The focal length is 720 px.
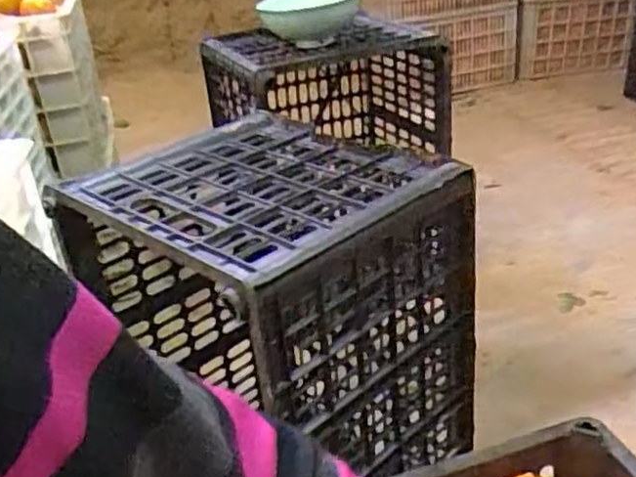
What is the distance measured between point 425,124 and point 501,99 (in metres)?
1.096

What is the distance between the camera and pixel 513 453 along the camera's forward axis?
63.8 cm

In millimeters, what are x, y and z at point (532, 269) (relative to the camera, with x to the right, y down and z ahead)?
(427, 61, 1416)

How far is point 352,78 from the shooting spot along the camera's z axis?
1.387 metres

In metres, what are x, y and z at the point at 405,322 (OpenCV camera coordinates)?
(0.090, 0.085, 0.734)

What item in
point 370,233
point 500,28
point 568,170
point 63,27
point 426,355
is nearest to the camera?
point 370,233

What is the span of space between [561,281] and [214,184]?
84.9 centimetres

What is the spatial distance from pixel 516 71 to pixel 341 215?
1851 millimetres

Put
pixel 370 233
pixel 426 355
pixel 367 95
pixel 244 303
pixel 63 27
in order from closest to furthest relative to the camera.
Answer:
1. pixel 244 303
2. pixel 370 233
3. pixel 426 355
4. pixel 63 27
5. pixel 367 95

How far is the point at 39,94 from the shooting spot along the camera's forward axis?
1209 mm

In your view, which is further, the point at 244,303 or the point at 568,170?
the point at 568,170

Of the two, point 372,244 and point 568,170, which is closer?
point 372,244

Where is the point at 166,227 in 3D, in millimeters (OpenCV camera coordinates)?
(-138, -10, 668)

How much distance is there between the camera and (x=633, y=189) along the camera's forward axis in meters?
1.694

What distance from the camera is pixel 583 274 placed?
1.377 meters

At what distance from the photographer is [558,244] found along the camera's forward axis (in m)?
1.500

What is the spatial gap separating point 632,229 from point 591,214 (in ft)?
0.326

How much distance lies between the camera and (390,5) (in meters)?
2.473

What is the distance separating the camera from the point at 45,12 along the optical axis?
3.845 feet

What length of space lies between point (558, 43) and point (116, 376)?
97.62 inches

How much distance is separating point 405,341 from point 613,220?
1.017 m

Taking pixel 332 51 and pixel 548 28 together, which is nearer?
pixel 332 51

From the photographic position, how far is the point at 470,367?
33.88 inches
